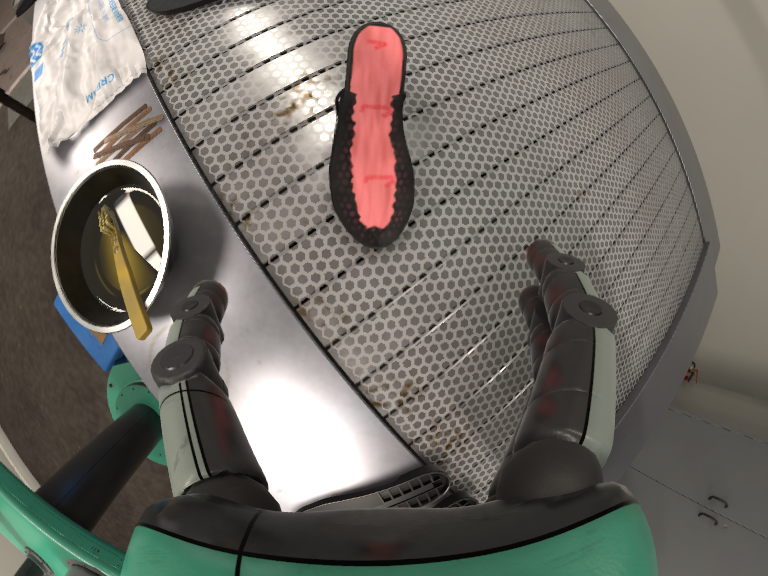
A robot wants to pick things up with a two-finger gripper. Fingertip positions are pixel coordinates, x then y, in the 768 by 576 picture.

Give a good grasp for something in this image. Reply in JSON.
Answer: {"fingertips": [[325, 129], [407, 113]]}

